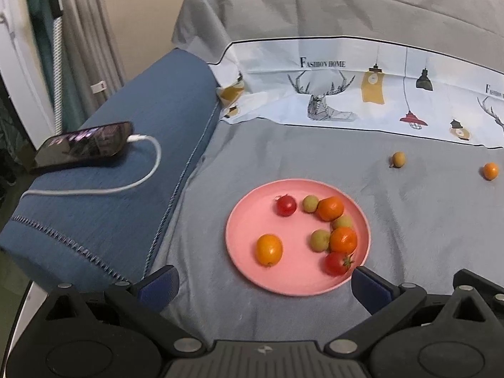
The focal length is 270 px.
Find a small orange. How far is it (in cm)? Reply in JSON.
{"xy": [330, 209], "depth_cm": 36.9}
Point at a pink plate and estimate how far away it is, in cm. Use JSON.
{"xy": [298, 275], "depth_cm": 32.7}
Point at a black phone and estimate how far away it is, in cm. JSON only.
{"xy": [96, 145], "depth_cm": 27.3}
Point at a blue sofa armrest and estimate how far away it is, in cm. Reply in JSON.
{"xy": [91, 243], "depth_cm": 22.2}
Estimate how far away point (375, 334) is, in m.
0.064
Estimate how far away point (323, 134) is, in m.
0.545
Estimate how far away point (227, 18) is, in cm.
54.3
